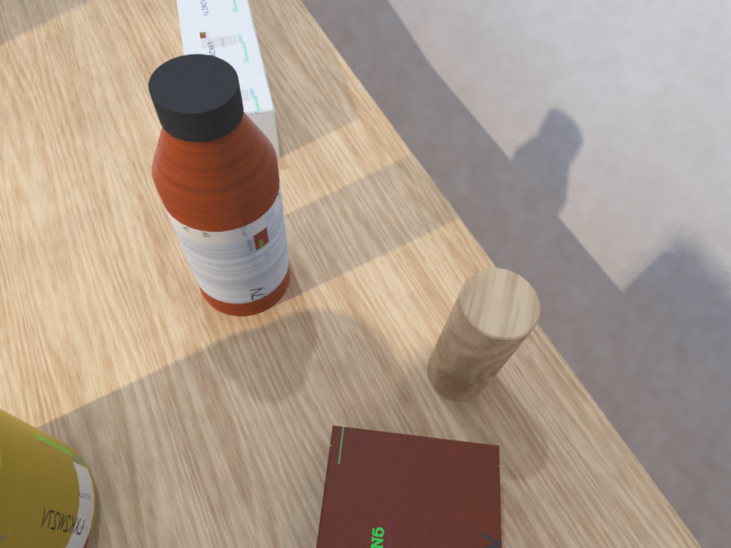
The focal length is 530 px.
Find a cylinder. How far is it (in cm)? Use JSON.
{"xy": [482, 332], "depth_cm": 19.7}
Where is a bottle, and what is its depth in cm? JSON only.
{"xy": [219, 185], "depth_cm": 19.6}
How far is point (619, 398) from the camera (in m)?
0.437
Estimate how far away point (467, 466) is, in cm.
22.0
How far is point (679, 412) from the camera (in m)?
0.380
